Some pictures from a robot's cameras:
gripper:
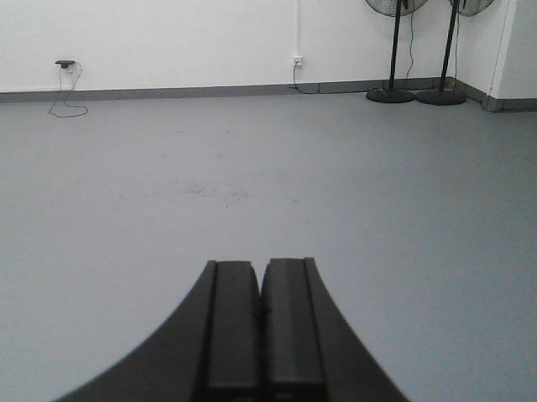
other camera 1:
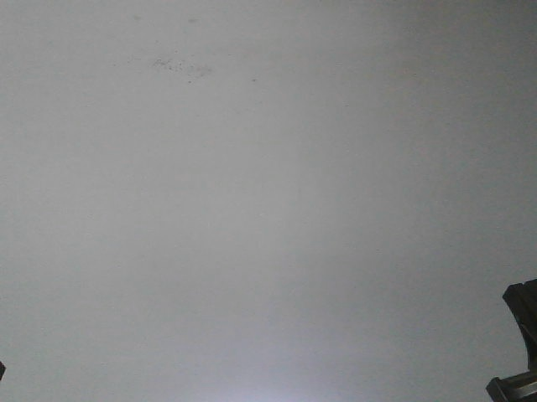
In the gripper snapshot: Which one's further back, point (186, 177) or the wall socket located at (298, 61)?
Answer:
The wall socket located at (298, 61)
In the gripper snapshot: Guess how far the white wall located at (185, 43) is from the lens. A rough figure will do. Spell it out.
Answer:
Three hundred fifty-nine centimetres
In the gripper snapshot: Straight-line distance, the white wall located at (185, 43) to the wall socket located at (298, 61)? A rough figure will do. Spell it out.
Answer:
Ninety-eight centimetres
